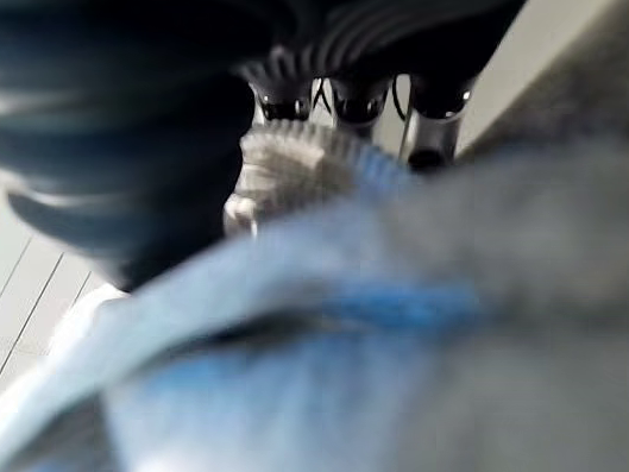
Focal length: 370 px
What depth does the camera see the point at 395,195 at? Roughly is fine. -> approx. 0.08 m
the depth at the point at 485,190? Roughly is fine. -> approx. 0.09 m
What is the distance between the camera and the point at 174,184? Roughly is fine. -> approx. 0.07 m
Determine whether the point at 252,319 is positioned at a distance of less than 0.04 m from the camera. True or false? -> false
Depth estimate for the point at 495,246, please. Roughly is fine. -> approx. 0.08 m
